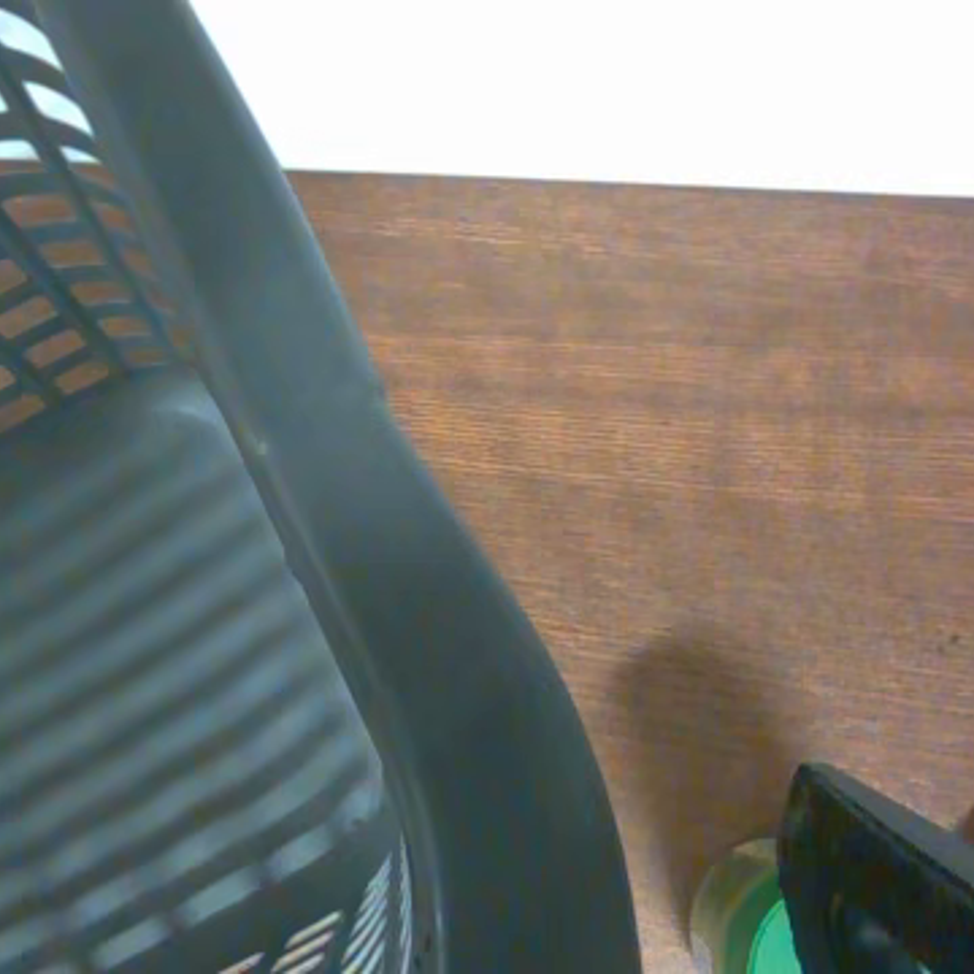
gap fingertips the green-lidded jar @ <737, 921> - 224 mm
